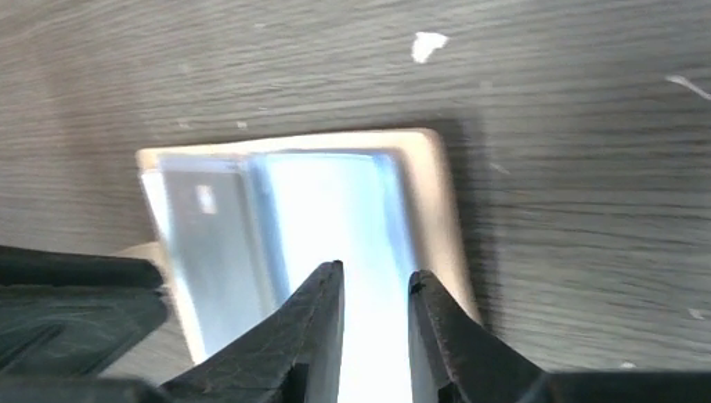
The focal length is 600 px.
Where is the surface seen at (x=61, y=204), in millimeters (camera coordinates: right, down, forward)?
(-156, 2, 326)

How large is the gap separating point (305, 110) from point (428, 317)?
102mm

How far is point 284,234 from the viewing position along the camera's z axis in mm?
203

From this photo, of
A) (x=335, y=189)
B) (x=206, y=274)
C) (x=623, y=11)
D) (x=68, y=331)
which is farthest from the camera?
(x=206, y=274)

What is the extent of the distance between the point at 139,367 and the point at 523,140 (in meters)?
0.261

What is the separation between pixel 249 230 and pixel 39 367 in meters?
0.088

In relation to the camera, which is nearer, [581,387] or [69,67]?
[581,387]

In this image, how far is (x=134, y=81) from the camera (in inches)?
9.72

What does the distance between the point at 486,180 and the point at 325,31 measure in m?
0.065

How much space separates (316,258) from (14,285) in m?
0.107

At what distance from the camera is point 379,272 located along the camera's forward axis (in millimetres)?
181

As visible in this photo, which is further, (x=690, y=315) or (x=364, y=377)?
(x=364, y=377)

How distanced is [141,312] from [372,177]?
0.109 metres

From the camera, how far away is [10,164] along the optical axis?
352 mm

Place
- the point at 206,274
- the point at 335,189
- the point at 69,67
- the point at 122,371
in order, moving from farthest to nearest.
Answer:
the point at 122,371 → the point at 69,67 → the point at 206,274 → the point at 335,189

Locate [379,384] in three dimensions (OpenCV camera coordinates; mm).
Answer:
(8, 60, 196)

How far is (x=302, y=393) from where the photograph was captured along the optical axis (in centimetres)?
7.9

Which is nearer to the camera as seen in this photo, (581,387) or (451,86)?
(581,387)

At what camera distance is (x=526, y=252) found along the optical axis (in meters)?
0.155

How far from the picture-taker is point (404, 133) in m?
0.164

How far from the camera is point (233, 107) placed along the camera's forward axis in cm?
21.3

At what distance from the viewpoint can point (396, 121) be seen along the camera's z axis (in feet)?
0.554

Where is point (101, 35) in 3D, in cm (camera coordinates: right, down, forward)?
(-10.4, -6.9, 25.2)
